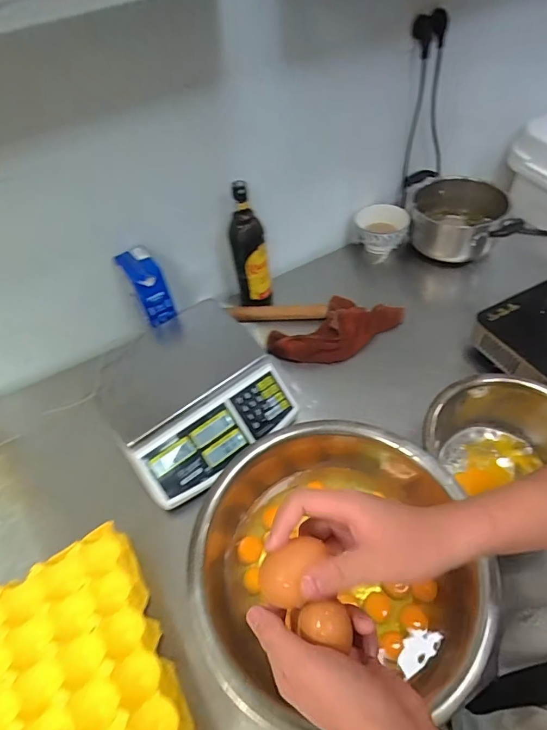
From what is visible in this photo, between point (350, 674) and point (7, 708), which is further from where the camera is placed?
point (7, 708)

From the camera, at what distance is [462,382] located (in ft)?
2.156

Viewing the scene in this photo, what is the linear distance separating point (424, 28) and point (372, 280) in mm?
673

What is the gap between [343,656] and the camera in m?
0.294

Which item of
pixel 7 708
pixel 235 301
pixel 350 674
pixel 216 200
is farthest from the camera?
pixel 235 301

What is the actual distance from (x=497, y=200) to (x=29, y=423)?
130.6 cm

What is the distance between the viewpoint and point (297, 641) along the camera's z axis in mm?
297

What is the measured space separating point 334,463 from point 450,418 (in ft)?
0.671

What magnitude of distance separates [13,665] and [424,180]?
1.323 m

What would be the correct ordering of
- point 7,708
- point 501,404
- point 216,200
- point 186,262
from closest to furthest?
point 7,708
point 501,404
point 216,200
point 186,262

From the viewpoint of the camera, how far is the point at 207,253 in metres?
0.957

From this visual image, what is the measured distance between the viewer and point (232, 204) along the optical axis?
2.674 ft

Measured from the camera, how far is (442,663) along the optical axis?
49.7 cm

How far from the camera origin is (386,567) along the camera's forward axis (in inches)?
11.76

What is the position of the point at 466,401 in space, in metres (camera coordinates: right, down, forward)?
(0.302, 0.057, 0.657)

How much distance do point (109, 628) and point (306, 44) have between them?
110.7 cm

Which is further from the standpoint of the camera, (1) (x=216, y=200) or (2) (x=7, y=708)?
(1) (x=216, y=200)

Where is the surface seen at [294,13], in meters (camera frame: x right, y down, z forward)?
(0.041, -0.672, 0.804)

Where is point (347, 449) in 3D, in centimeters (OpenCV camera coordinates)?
(11.7, 13.3, 66.5)

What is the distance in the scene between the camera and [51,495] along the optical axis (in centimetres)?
82.2

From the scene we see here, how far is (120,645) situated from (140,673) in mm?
38

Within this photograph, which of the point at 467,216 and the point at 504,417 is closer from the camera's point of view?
the point at 504,417

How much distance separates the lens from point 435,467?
1.824ft
